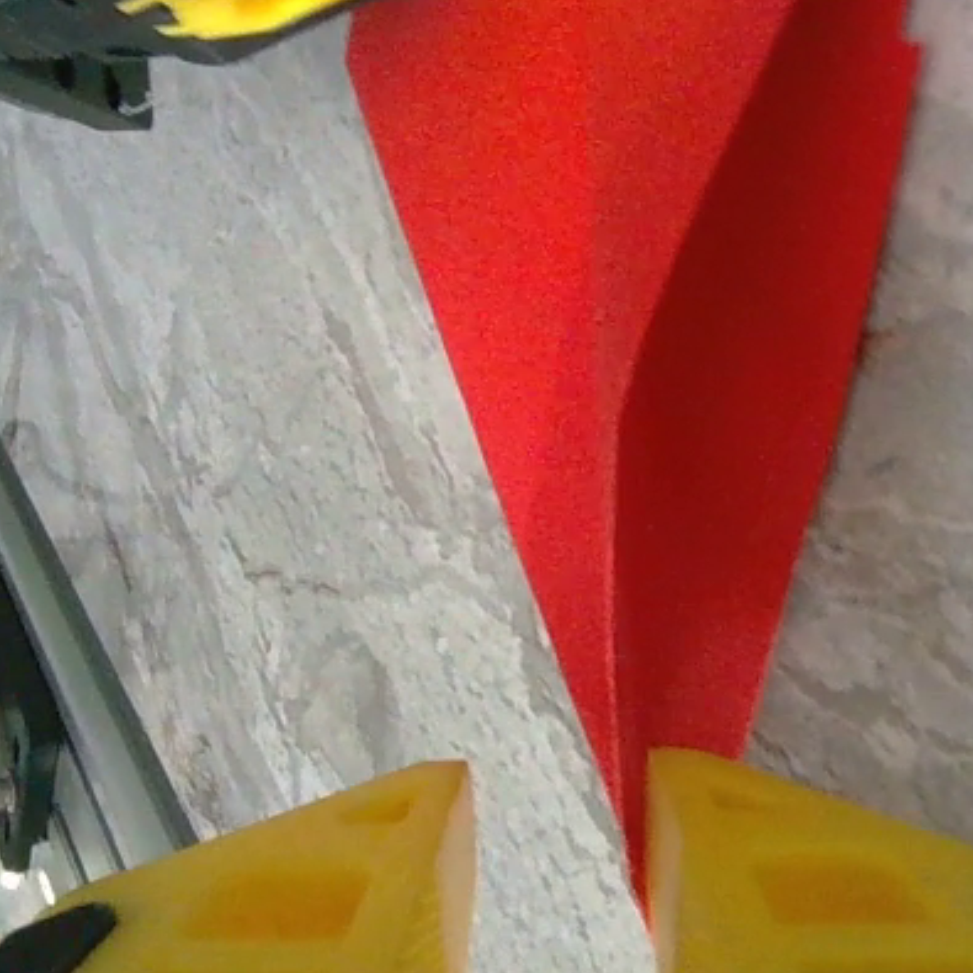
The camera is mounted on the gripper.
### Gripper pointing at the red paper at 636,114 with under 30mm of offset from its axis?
no

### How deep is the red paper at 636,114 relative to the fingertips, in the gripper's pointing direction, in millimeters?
43mm ahead.

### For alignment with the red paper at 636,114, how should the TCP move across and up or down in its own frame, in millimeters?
Move the gripper 9mm right and 59mm up.

